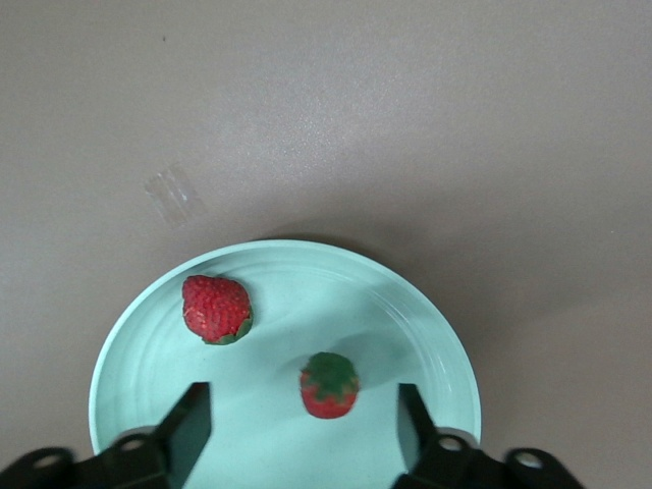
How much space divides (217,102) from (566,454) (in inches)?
10.78

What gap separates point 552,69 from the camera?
0.620 ft

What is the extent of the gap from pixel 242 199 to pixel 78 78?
99mm

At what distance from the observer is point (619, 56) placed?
18.7 centimetres

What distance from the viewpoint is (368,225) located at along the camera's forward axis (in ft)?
0.671

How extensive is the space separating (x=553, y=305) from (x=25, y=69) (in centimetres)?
29.5

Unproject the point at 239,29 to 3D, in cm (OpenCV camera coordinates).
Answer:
(-4.3, -10.5, 18.8)

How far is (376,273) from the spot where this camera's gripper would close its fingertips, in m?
0.065

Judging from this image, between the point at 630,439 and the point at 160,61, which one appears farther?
the point at 630,439

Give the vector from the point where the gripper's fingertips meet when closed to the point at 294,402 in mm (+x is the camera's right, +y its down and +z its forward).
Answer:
(-9, 24, 55)

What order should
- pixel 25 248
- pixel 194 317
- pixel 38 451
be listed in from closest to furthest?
pixel 38 451
pixel 194 317
pixel 25 248

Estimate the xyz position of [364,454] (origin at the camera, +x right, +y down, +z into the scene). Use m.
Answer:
(0.020, 0.117, 0.224)

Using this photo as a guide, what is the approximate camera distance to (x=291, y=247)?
187 millimetres

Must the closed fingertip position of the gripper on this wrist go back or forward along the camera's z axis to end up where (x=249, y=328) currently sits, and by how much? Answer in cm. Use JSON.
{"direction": "forward", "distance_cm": 3.1}

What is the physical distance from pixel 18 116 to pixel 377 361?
0.222 meters

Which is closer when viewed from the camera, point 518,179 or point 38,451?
point 38,451

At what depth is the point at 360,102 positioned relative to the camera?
0.634 ft

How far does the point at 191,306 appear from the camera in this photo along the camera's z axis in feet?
0.595

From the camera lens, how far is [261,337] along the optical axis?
21.2 cm

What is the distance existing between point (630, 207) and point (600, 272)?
3.6cm

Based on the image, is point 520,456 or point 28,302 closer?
point 520,456

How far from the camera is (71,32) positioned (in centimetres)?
18.9

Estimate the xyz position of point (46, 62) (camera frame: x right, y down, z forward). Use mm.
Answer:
(-138, -91, 192)

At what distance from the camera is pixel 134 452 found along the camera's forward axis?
105mm

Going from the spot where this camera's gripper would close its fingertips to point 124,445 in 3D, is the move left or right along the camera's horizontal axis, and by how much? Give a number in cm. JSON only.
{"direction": "left", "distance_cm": 4.6}

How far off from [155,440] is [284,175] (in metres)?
0.130

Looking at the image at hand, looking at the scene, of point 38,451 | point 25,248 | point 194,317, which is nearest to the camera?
point 38,451
